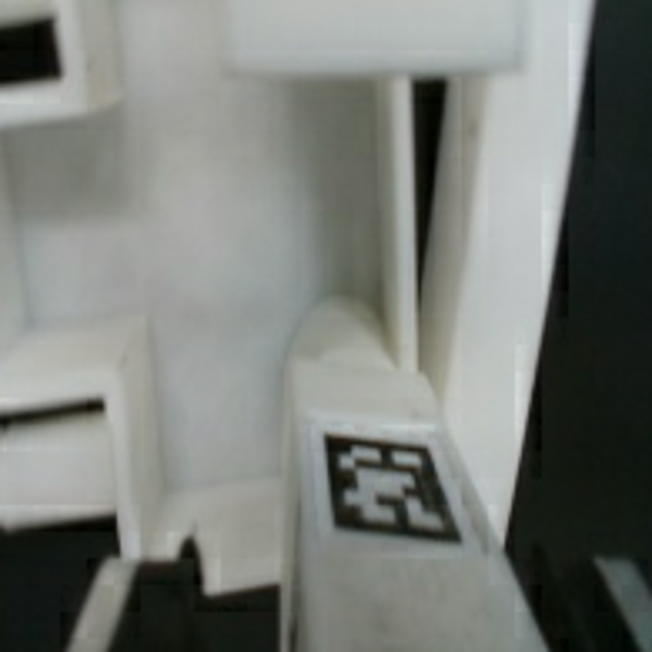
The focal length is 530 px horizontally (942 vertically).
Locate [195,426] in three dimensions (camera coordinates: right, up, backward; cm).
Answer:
(-3.6, -1.6, -14.8)

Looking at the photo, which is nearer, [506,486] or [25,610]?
[506,486]

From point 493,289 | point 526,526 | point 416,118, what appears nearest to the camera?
point 493,289

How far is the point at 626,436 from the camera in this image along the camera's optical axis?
15.9 cm

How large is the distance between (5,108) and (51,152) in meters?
0.020

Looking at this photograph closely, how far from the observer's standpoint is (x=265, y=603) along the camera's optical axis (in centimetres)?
16.1

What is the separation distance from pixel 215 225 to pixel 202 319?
0.049 ft

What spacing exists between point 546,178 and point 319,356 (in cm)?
5.7

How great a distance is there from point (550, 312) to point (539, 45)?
0.177ft

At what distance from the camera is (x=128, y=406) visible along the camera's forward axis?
12.6 cm

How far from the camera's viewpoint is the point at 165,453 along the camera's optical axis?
5.83 inches

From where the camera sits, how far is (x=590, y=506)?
0.533ft

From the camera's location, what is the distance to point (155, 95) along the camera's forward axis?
0.435 ft

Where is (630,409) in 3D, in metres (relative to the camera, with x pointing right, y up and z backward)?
(0.091, -0.014, -0.158)

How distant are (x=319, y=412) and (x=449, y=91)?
0.065 m

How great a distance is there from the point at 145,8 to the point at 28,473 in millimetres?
70

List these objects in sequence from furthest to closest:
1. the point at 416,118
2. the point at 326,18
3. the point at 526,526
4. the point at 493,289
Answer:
the point at 526,526 → the point at 416,118 → the point at 493,289 → the point at 326,18

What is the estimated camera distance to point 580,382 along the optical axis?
0.510ft

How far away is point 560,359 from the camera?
0.154 metres

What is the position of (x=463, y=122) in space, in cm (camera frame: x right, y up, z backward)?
(3.1, 2.6, -12.1)

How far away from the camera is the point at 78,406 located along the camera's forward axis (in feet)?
0.438

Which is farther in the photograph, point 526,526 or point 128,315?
point 526,526

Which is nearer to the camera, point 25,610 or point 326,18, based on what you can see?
point 326,18
